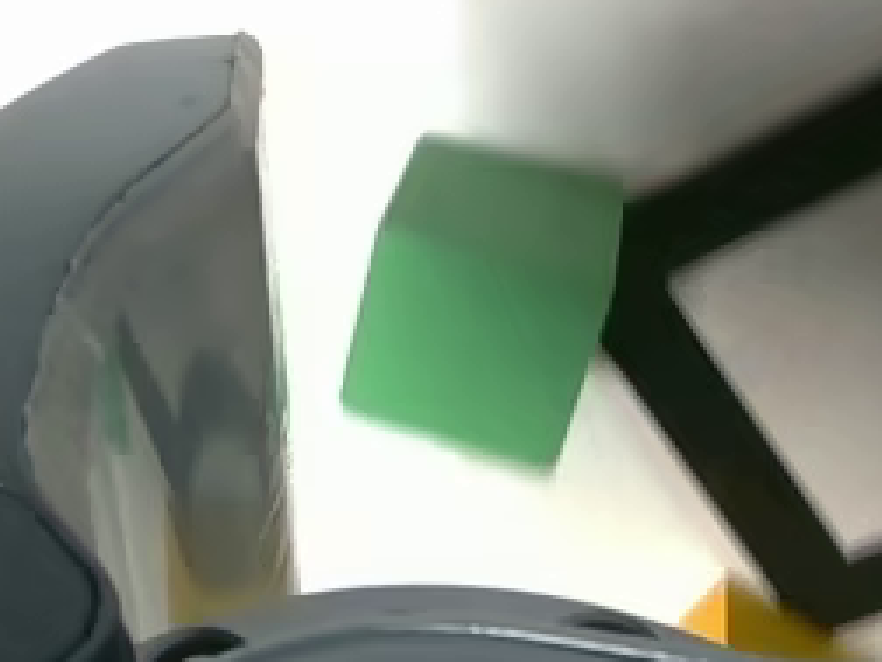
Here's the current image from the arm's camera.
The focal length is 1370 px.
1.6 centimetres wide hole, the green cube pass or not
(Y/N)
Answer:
N
